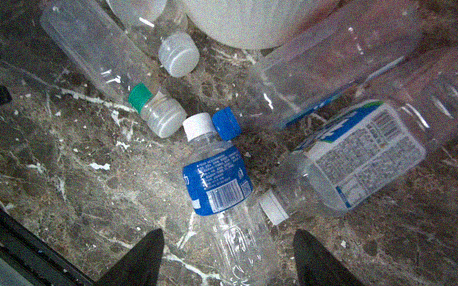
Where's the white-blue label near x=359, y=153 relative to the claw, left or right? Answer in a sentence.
To center on the white-blue label near x=359, y=153, the arm must translate right.
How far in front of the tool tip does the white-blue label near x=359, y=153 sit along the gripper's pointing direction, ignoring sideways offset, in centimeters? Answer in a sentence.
Moving straight along its axis, the tool tip reaches the level of the white-blue label near x=359, y=153 after 4.8 cm.
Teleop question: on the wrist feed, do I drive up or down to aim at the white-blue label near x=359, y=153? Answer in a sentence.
Judging by the wrist camera, the tool tip reaches alignment with the white-blue label near x=359, y=153 by moving up.
